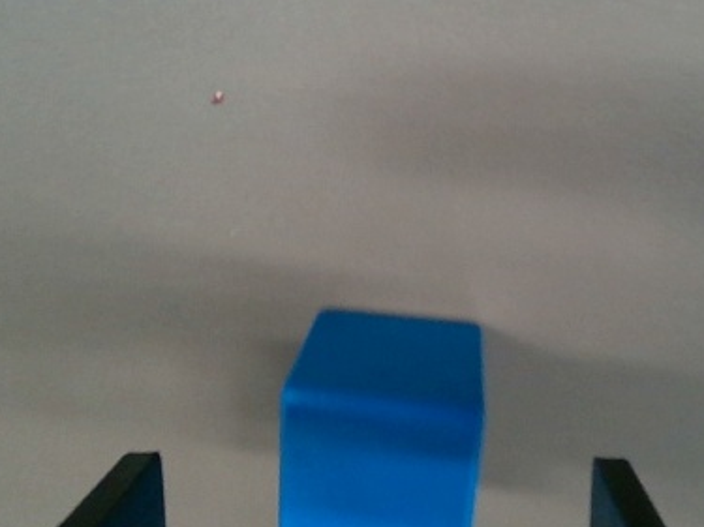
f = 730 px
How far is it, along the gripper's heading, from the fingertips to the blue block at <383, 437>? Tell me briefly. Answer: Roughly 1.3 centimetres ahead of the tips.
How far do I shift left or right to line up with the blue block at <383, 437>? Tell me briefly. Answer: Around 0.1 centimetres left.
